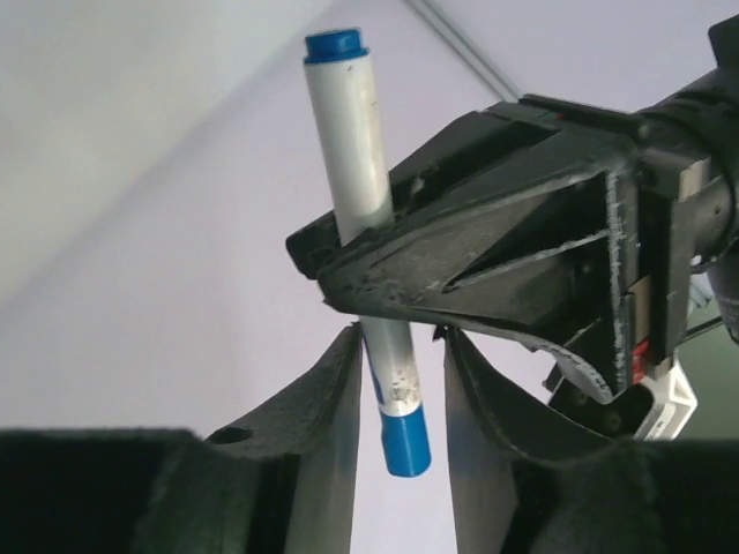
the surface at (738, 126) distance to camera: 0.17 meters
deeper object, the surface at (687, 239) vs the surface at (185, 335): the surface at (185, 335)
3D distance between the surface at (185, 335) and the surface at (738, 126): 0.77 meters
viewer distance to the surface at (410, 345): 0.16 meters
